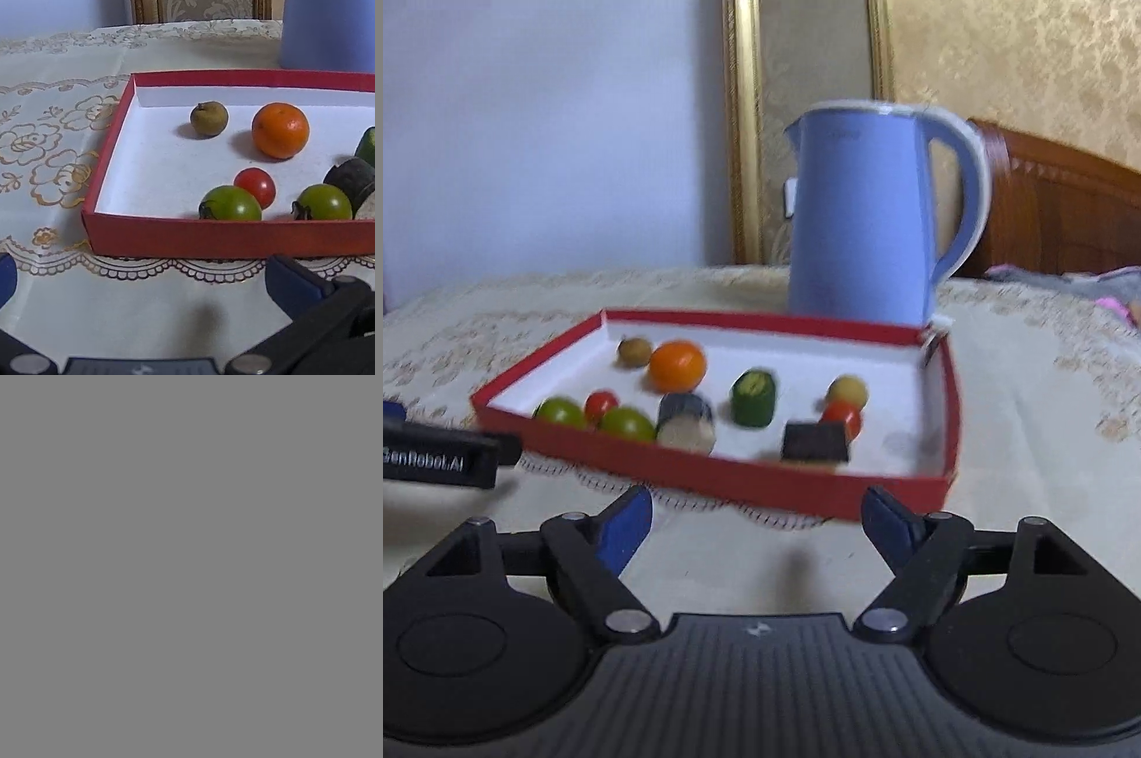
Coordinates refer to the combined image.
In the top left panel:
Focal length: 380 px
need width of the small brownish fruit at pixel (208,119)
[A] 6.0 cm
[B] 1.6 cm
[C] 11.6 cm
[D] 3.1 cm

[D]

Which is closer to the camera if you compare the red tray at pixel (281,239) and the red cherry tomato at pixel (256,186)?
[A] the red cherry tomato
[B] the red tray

[B]

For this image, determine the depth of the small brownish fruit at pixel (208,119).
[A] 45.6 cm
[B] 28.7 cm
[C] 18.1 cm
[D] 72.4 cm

[B]

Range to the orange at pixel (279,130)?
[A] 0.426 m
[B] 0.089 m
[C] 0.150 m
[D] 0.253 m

[D]

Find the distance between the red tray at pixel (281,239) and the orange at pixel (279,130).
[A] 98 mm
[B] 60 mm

[A]

